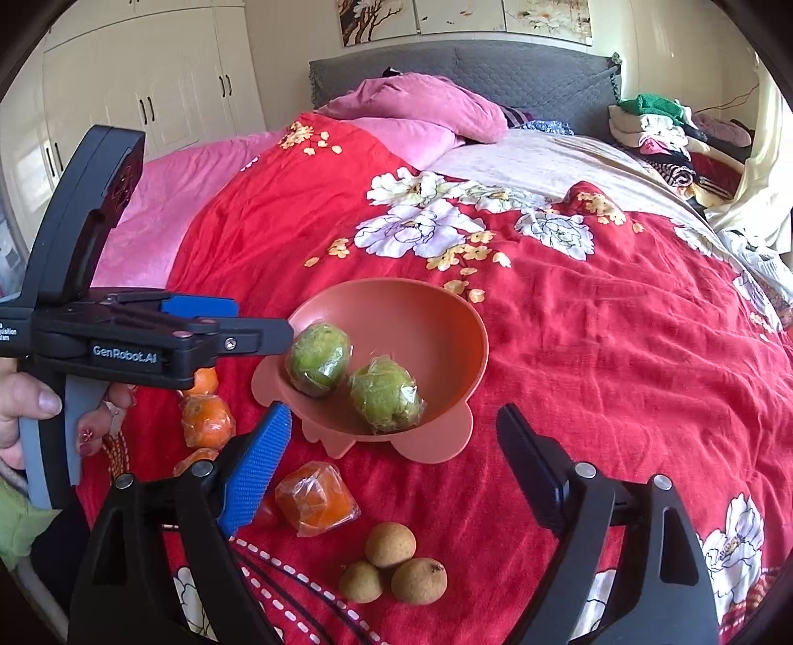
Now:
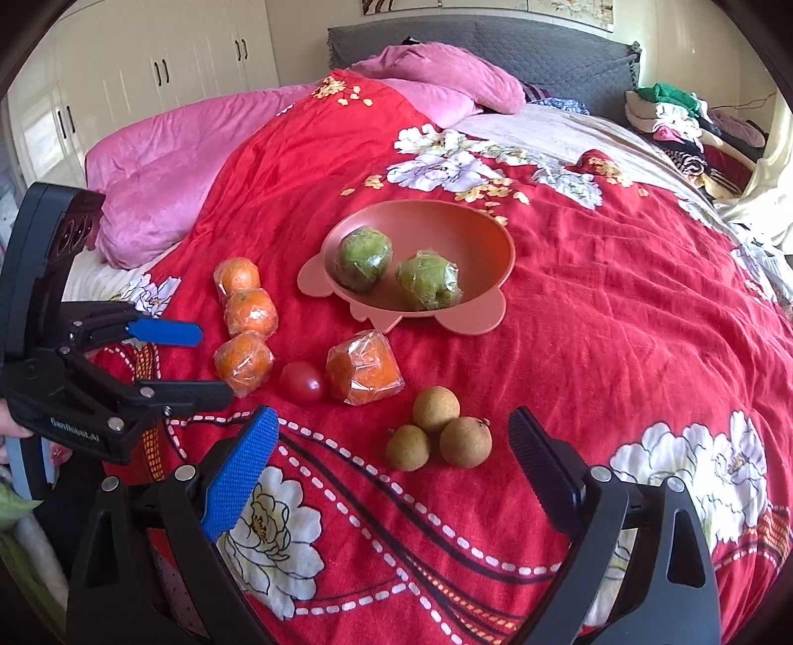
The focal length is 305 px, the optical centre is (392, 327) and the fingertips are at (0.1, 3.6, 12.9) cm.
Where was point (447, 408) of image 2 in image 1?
[401, 549]
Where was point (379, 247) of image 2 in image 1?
[332, 352]
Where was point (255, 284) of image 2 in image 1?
[211, 387]
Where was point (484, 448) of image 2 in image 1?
[436, 593]
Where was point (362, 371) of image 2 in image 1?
[309, 513]
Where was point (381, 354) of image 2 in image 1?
[329, 492]
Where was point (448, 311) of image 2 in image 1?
[406, 435]
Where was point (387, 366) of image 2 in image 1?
[337, 503]
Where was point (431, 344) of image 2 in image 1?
[389, 468]
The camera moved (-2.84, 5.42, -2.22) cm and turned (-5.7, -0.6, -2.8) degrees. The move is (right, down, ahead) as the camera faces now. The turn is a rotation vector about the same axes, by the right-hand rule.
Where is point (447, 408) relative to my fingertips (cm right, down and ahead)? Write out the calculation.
In image 1: (401, 549)
Lens distortion: too large to triangulate
Estimated depth ≈ 14.9 cm
Right of the camera ≈ 2.8 cm
Down from the camera ≈ 4.1 cm
Offset = (right, down, depth) − fingertips = (2.8, 4.1, 14.9) − (0.1, 3.6, 12.9) = (2.7, 0.5, 2.0) cm
Between the fingers? no
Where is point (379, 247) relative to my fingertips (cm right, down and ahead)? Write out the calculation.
In image 1: (332, 352)
Lens distortion: small
Without the rotation = (332, 352) rotated by (5.7, 0.6, 2.8) degrees = (335, 319)
Shift in y = 319 − 247 = 72 px
Pixels from centre = 319 − 327 = -8 px
Depth = (focal length × move down − pixels from centre × move ahead) / shift = (305 × 5.42 − (-8) × (-2.22)) / 72 = (1653.1 − 17.76) / 72 = 1635.34 / 72 = 22.7 cm
Right of the camera ≈ -1.0 cm
Down from the camera ≈ -6.1 cm
Offset = (right, down, depth) − fingertips = (-1.0, -6.1, 22.7) − (0.1, 3.6, 12.9) = (-1.1, -9.7, 9.8) cm
Between the fingers? no
